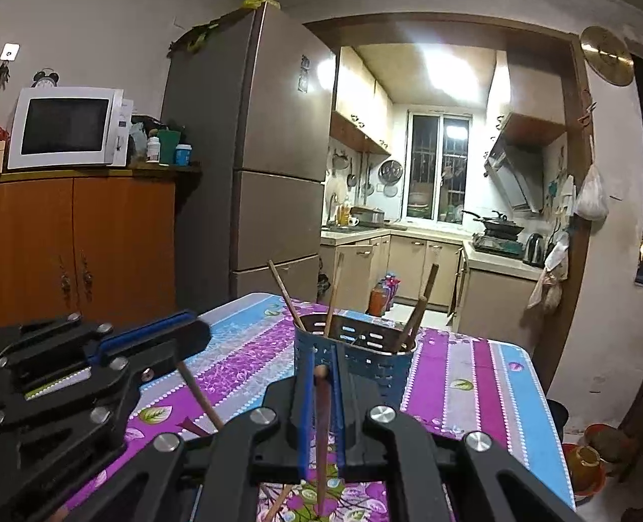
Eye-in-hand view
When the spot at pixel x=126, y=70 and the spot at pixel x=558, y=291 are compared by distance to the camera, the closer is the spot at pixel x=126, y=70.
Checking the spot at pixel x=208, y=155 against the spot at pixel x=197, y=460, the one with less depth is the spot at pixel x=197, y=460.
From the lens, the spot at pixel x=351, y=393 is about 8.8 centimetres away.
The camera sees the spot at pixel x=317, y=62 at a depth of 119.4 centimetres.
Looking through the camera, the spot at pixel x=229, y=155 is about 100.0 centimetres away.
